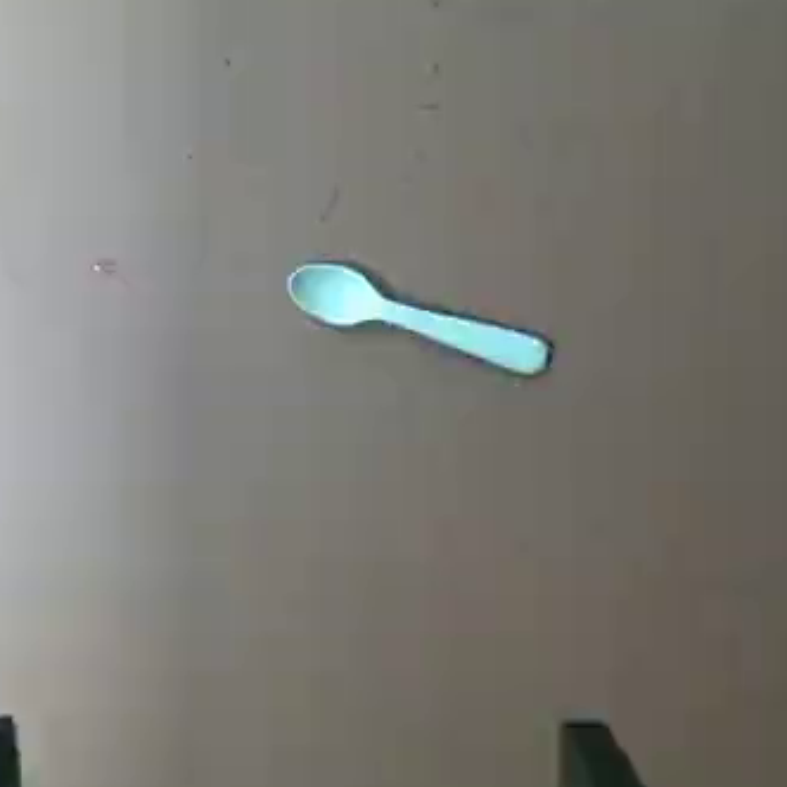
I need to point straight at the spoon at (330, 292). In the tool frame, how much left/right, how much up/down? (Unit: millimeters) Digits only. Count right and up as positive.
(-2, 78)

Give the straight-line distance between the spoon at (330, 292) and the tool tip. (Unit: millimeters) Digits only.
403

